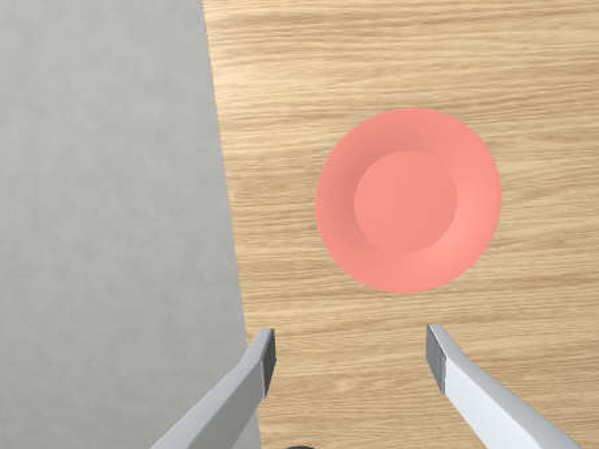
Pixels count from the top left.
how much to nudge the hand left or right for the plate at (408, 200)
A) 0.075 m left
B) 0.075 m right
B
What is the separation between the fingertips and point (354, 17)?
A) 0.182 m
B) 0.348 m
B
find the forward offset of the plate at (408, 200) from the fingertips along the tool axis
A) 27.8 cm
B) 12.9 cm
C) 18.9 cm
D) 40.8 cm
A
